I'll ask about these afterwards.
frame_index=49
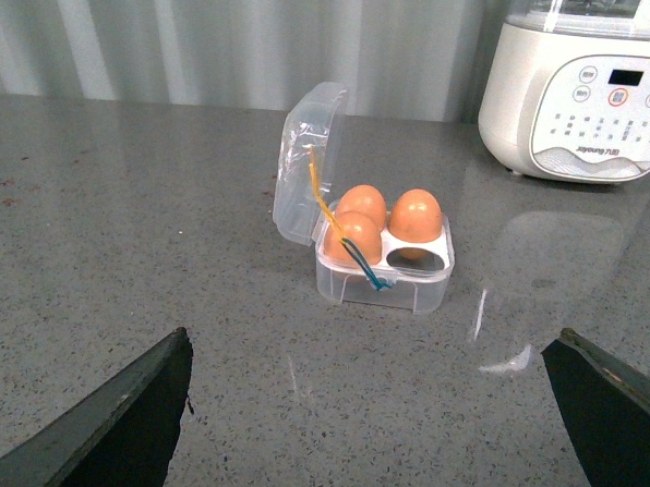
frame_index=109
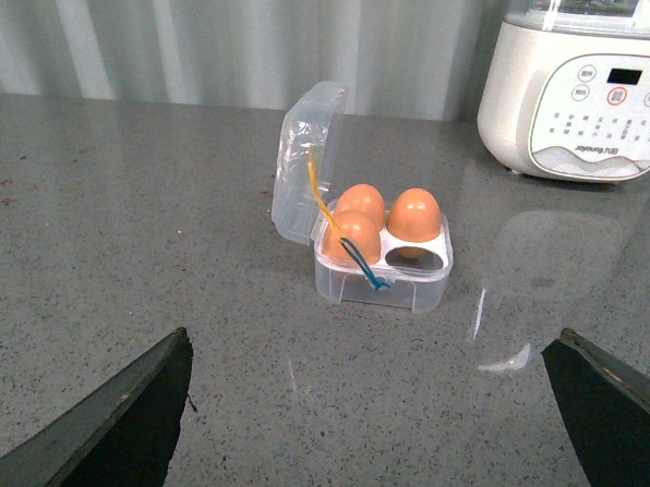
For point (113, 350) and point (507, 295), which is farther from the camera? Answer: Point (507, 295).
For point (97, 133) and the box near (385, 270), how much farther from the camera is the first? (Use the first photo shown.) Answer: 12.7 in.
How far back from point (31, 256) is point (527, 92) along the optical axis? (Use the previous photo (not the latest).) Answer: 4.9 in.
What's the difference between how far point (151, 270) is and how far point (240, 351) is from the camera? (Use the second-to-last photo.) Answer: 2.7 in.
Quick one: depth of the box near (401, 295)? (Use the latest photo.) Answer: 11.9 in.
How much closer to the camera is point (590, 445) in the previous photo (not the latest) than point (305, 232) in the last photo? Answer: 8.4 in.
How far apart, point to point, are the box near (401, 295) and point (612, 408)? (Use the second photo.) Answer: 8.8 in.
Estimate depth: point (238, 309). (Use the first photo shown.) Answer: 12.0 in.
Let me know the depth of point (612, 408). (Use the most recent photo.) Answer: 3.1 in.
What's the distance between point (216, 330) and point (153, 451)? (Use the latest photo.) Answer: 8.3 in.
